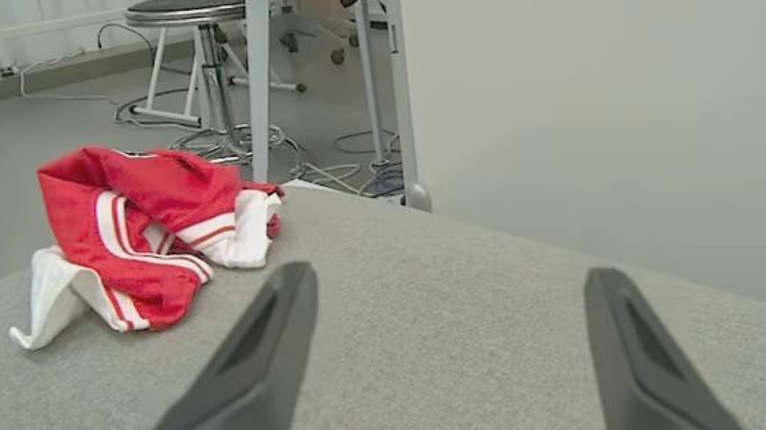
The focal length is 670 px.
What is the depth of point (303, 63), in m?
2.86
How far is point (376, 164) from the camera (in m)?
1.73
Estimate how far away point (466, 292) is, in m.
0.42
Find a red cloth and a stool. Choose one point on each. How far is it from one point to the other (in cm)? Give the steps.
Red cloth: pixel (150, 213), depth ≈ 48.1 cm
Stool: pixel (200, 11), depth ≈ 139.0 cm
Difference in the image plane ≈ 51.6 cm
Depth difference = 139.0 - 48.1 = 90.9 cm
Total distance = √(difference in the image plane² + depth difference²) = √(51.6² + 90.9²) = 104.5 cm
